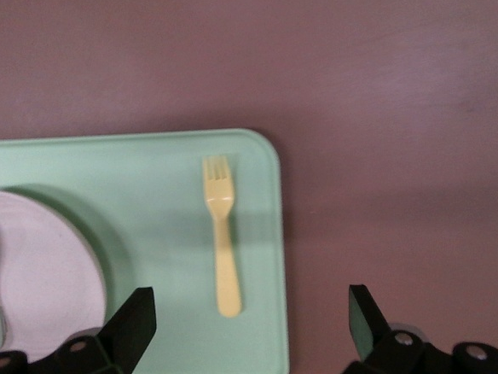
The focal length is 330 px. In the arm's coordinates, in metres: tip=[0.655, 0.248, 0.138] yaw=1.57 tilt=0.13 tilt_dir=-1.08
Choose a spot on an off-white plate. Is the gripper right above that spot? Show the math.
Off-white plate: pixel (51, 279)
Going straight down, the gripper lands at: (277, 211)
Error right in the picture ~ -0.226 m
Error up in the picture ~ -0.074 m
Picture right, in the arm's axes = (cos(yaw), sin(yaw)) = (cos(1.57), sin(1.57)) = (0.001, 1.000)
Picture up, in the arm's axes = (-sin(yaw), cos(yaw)) = (-1.000, 0.001)
Move = error right * picture right + error up * picture up = -0.226 * (0.001, 1.000) + (-0.074) * (-1.000, 0.001) = (0.074, -0.226) m
New position = tip + move = (0.655, 0.248) + (0.074, -0.226) = (0.729, 0.022) m
Length of the move = sqrt(0.074**2 + (-0.226)**2) = 0.238 m
Lined up (within 0.02 m)? 0.238 >= 0.02, so no
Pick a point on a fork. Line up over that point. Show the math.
Fork: pixel (217, 178)
Going straight down, the gripper lands at: (277, 211)
Error right in the picture ~ -0.053 m
Error up in the picture ~ 0.029 m
Picture right, in the arm's axes = (cos(yaw), sin(yaw)) = (cos(1.57), sin(1.57)) = (0.001, 1.000)
Picture up, in the arm's axes = (-sin(yaw), cos(yaw)) = (-1.000, 0.001)
Move = error right * picture right + error up * picture up = -0.053 * (0.001, 1.000) + 0.029 * (-1.000, 0.001) = (-0.029, -0.053) m
New position = tip + move = (0.655, 0.248) + (-0.029, -0.053) = (0.626, 0.195) m
Length of the move = sqrt((-0.029)**2 + (-0.053)**2) = 0.060 m
Already lined up (within 0.02 m)? 0.060 >= 0.02, so no
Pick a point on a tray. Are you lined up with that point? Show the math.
Tray: pixel (129, 189)
Going straight down, the gripper lands at: (277, 211)
Error right in the picture ~ -0.138 m
Error up in the picture ~ 0.017 m
Picture right, in the arm's axes = (cos(yaw), sin(yaw)) = (cos(1.57), sin(1.57)) = (0.001, 1.000)
Picture up, in the arm's axes = (-sin(yaw), cos(yaw)) = (-1.000, 0.001)
Move = error right * picture right + error up * picture up = -0.138 * (0.001, 1.000) + 0.017 * (-1.000, 0.001) = (-0.017, -0.138) m
New position = tip + move = (0.655, 0.248) + (-0.017, -0.138) = (0.638, 0.110) m
Length of the move = sqrt((-0.017)**2 + (-0.138)**2) = 0.139 m
Lined up (within 0.02 m)? 0.139 >= 0.02, so no
